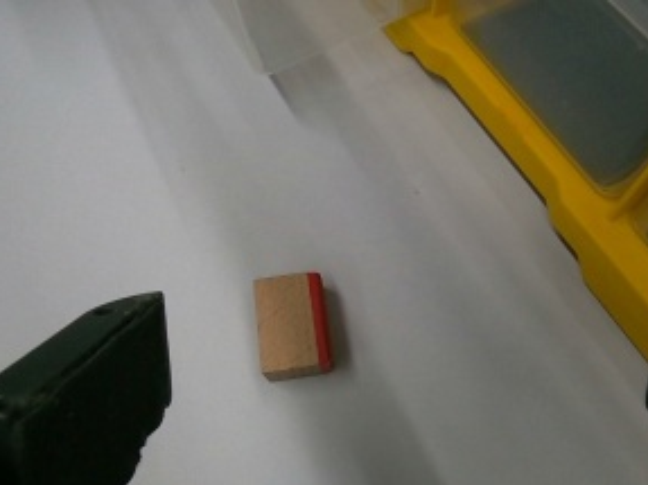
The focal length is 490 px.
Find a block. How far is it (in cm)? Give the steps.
Pixel: (292, 325)
Edges: (287, 274), (298, 375)
Apparent size = √((298 − 287)² + (375 − 274)²) = 102 px
Actual size ≈ 3.7 cm
Distance = focal length × actual size / apparent size = 490 × 3.7 / 102 = 17.8 cm
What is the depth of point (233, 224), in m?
0.206
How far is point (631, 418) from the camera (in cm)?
17.0
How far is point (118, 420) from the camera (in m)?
0.072
